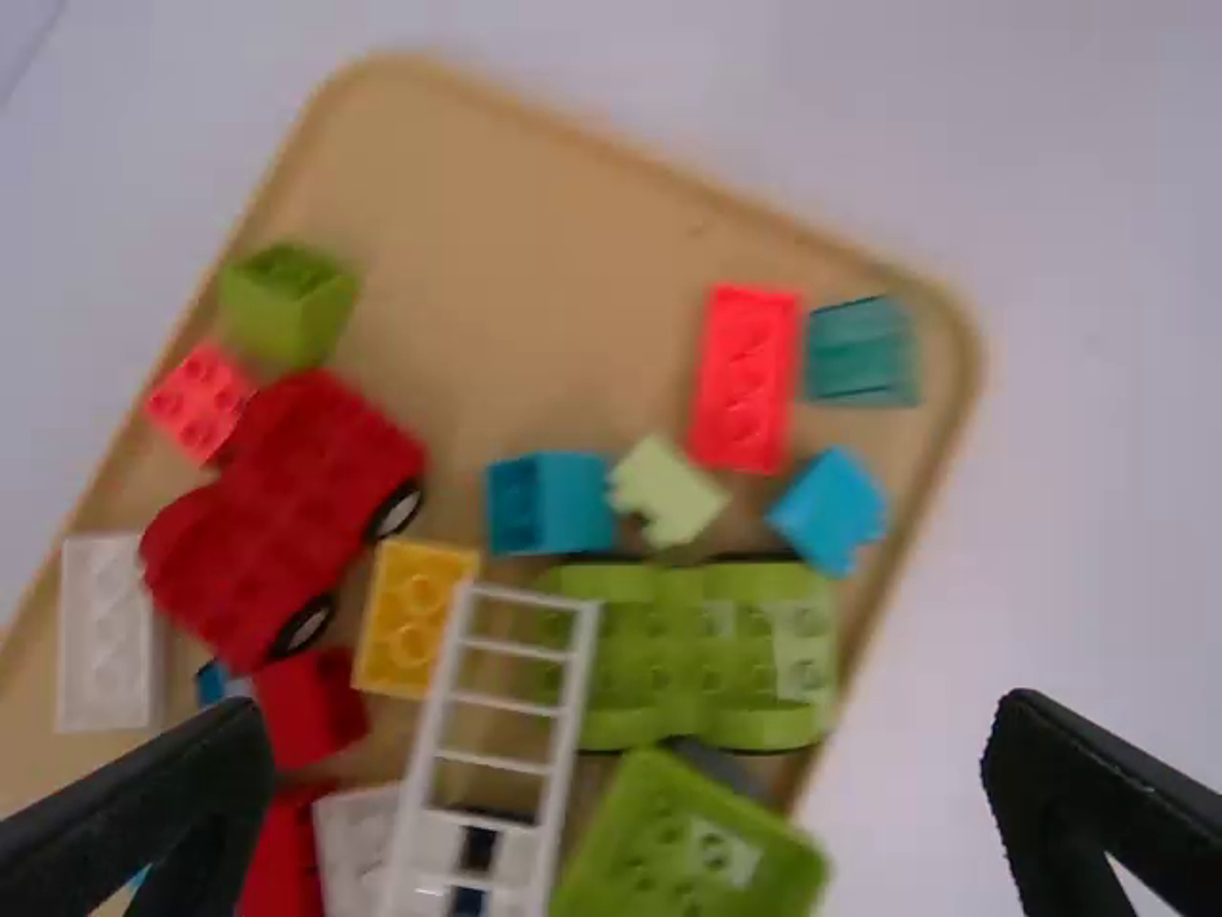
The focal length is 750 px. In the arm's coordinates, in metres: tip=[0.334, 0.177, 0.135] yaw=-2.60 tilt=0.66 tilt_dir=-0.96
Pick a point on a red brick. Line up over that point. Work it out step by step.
Red brick: at (747, 379)
Where the gripper would land: (655, 665)
Offset right in the picture ≈ 0.032 m
Offset up in the picture ≈ 0.093 m
Picture right, in the arm's axes = (cos(yaw), sin(yaw)) = (cos(-2.60), sin(-2.60)) = (-0.857, -0.516)
Picture up, in the arm's axes = (-sin(yaw), cos(yaw)) = (0.516, -0.857)
Move = offset right * picture right + offset up * picture up = 0.032 * (-0.857, -0.516) + 0.093 * (0.516, -0.857) = (0.021, -0.096) m
Target = tip + move = (0.334, 0.177) + (0.021, -0.096) = (0.355, 0.081) m
Length of the move = sqrt(0.021^2 + (-0.096)^2) = 0.098 m
Lined up before moving (within 0.02 m)? 0.098 >= 0.02, so no
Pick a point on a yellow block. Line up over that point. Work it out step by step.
Yellow block: at (394, 650)
Where the gripper would land: (655, 665)
Offset right in the picture ≈ -0.083 m
Offset up in the picture ≈ 0.004 m
Picture right, in the arm's axes = (cos(yaw), sin(yaw)) = (cos(-2.60), sin(-2.60)) = (-0.857, -0.516)
Picture up, in the arm's axes = (-sin(yaw), cos(yaw)) = (0.516, -0.857)
Move = offset right * picture right + offset up * picture up = -0.083 * (-0.857, -0.516) + 0.004 * (0.516, -0.857) = (0.073, 0.039) m
Target = tip + move = (0.334, 0.177) + (0.073, 0.039) = (0.407, 0.216) m
Length of the move = sqrt(0.073^2 + 0.039^2) = 0.083 m
Lined up before moving (within 0.02 m)? 0.083 >= 0.02, so no
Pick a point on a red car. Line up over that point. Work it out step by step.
Red car: at (287, 518)
Where the gripper would land: (655, 665)
Offset right in the picture ≈ -0.118 m
Offset up in the picture ≈ 0.046 m
Picture right, in the arm's axes = (cos(yaw), sin(yaw)) = (cos(-2.60), sin(-2.60)) = (-0.857, -0.516)
Picture up, in the arm's axes = (-sin(yaw), cos(yaw)) = (0.516, -0.857)
Move = offset right * picture right + offset up * picture up = -0.118 * (-0.857, -0.516) + 0.046 * (0.516, -0.857) = (0.125, 0.021) m
Target = tip + move = (0.334, 0.177) + (0.125, 0.021) = (0.459, 0.198) m
Length of the move = sqrt(0.125^2 + 0.021^2) = 0.127 m
Lined up before moving (within 0.02 m)? 0.127 >= 0.02, so no
